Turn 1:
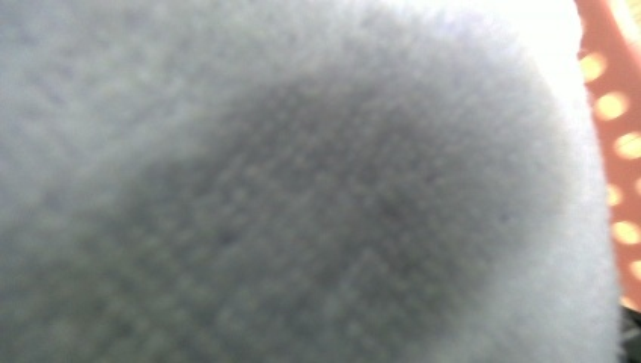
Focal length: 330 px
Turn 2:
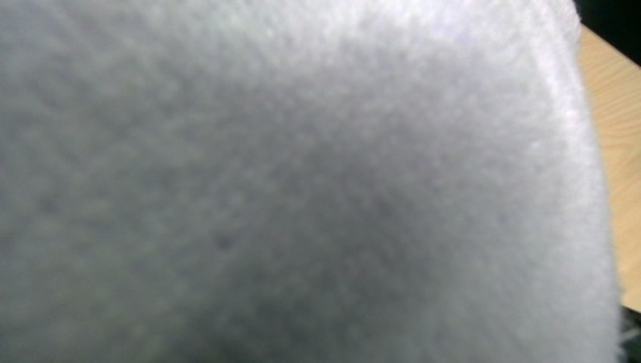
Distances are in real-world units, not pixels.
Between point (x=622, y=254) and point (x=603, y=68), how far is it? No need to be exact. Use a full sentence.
Point (x=622, y=254) lies at a distance from point (x=603, y=68) of about 342 millimetres.
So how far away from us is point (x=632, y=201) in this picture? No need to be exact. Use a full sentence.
From the viewpoint of this photo, point (x=632, y=201) is 359 millimetres away.
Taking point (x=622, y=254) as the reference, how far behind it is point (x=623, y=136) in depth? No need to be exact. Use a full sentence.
The front-to-back separation from point (x=622, y=254) back to point (x=623, y=136) is 102 millimetres.
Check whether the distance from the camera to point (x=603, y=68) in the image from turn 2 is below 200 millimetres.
No.
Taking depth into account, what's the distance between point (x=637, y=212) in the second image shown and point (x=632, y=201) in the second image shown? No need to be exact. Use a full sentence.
Taking depth into account, point (x=637, y=212) in the second image shown and point (x=632, y=201) in the second image shown are 14 millimetres apart.
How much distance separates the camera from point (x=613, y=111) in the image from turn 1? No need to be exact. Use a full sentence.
The distance from the camera to point (x=613, y=111) in the image from turn 1 is 115 millimetres.
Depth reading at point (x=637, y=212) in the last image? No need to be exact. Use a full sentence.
The picture puts point (x=637, y=212) in the last image at a depth of 352 millimetres.
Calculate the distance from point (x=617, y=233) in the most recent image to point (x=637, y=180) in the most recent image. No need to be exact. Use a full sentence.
Measured in 3D, the distance from point (x=617, y=233) in the most recent image to point (x=637, y=180) in the most recent image is 97 millimetres.
